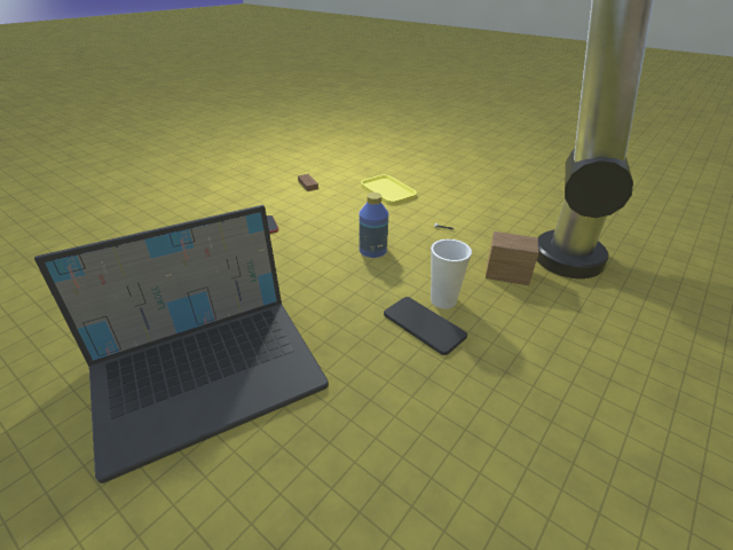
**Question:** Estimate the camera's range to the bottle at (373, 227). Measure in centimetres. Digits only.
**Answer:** 87.9

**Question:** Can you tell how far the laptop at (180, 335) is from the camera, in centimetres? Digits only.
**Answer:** 71.3

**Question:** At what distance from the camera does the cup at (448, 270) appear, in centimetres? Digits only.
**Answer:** 73.4

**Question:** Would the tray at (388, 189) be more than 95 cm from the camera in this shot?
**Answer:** yes

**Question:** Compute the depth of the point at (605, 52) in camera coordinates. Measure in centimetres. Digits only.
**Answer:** 67.1

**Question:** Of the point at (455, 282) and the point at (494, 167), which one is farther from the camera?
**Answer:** point at (494, 167)

